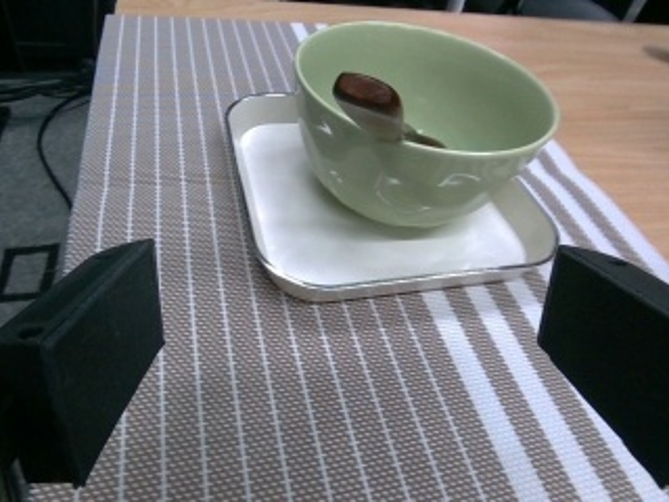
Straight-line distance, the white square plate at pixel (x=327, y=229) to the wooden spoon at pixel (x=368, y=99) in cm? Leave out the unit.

7.5

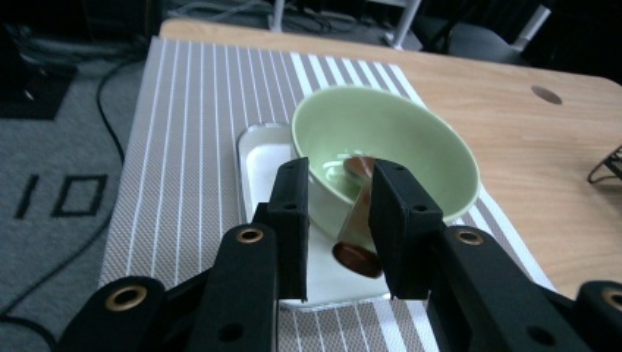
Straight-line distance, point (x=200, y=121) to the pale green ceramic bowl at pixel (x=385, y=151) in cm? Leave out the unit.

15.9

